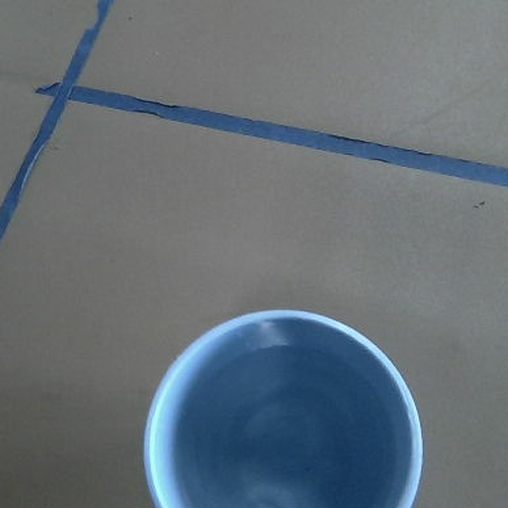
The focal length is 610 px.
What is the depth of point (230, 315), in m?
0.298
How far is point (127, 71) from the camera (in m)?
0.356
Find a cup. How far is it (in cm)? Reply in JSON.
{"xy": [282, 435], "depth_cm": 25.9}
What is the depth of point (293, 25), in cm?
34.6
